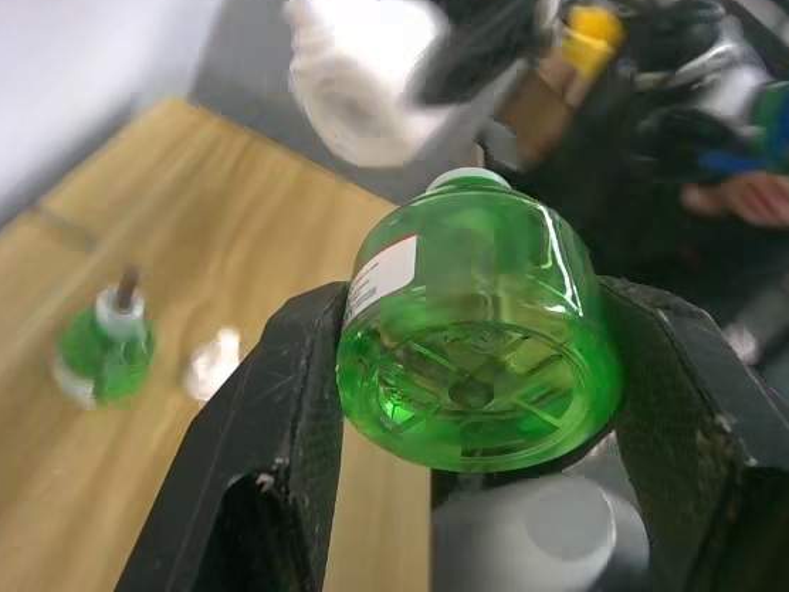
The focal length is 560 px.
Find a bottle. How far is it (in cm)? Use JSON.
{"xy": [477, 365], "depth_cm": 8.1}
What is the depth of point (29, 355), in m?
0.297
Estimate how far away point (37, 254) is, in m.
0.348
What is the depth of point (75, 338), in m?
0.279
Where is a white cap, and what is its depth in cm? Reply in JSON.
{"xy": [216, 361], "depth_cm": 32.3}
